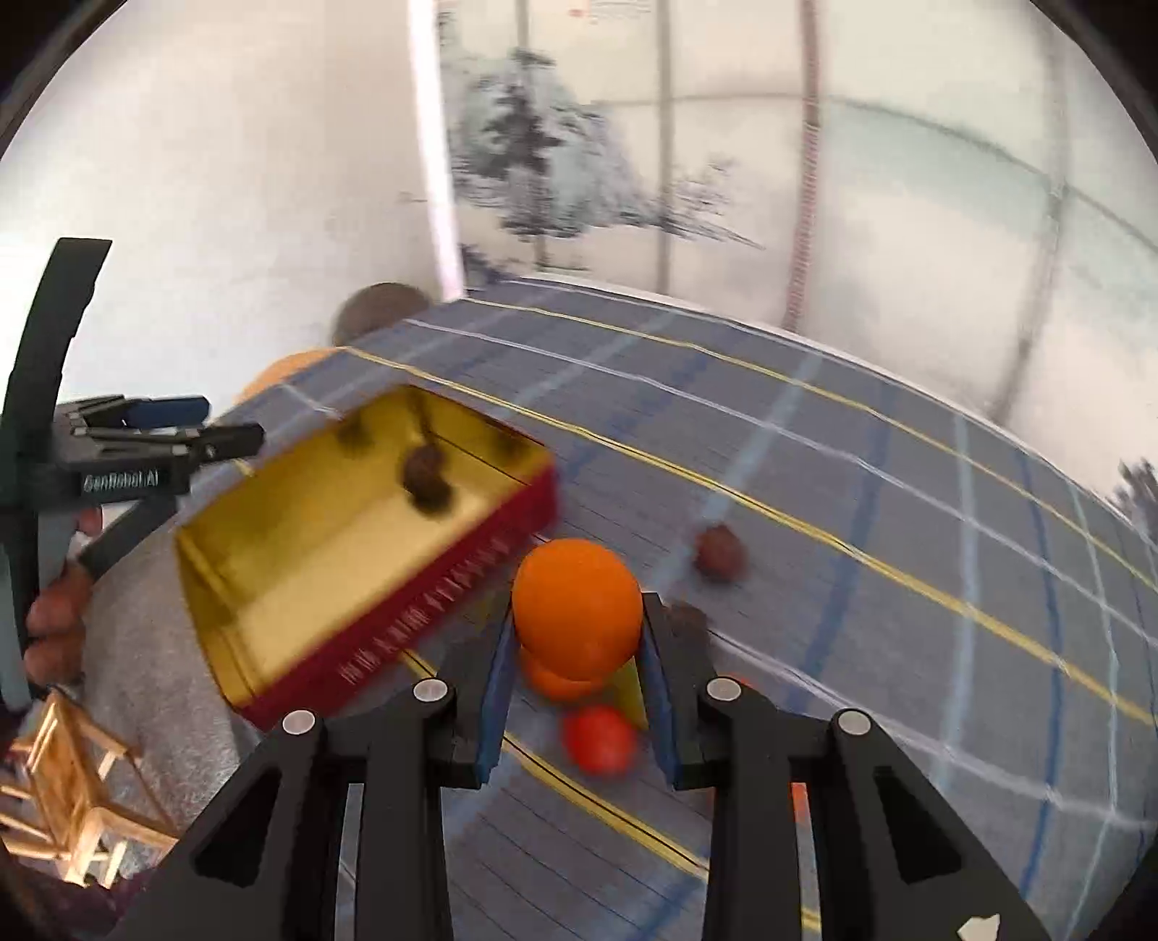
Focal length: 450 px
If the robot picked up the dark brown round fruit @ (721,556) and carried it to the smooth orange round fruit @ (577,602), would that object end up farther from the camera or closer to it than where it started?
closer
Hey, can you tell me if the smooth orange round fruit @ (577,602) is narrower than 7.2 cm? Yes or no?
yes
